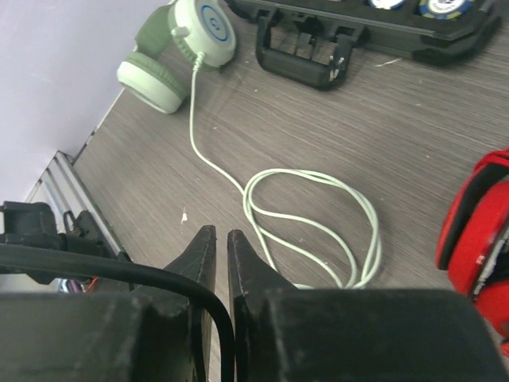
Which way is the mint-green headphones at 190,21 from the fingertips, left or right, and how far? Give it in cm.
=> 4.1 centimetres to the left.
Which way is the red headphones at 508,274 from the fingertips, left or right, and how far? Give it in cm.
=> 16.1 centimetres to the right.
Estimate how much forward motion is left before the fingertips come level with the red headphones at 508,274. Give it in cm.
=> Approximately 0.6 centimetres.
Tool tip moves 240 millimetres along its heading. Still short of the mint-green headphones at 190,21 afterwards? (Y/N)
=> Y.
